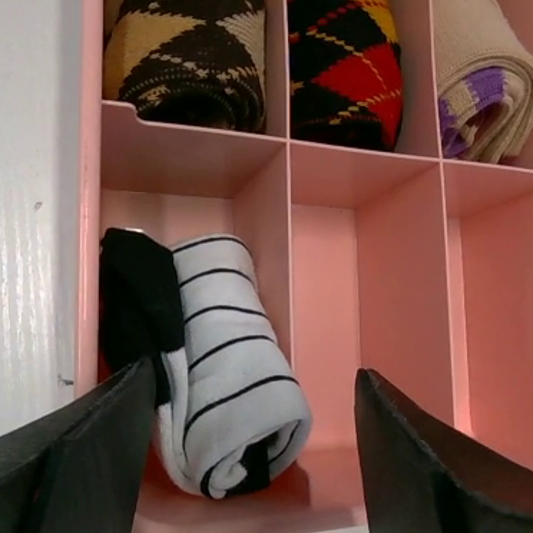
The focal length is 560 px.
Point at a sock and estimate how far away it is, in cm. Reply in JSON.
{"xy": [245, 427], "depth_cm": 15.1}
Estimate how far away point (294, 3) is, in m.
0.199
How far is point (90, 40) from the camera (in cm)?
14.7
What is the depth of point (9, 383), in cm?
20.8
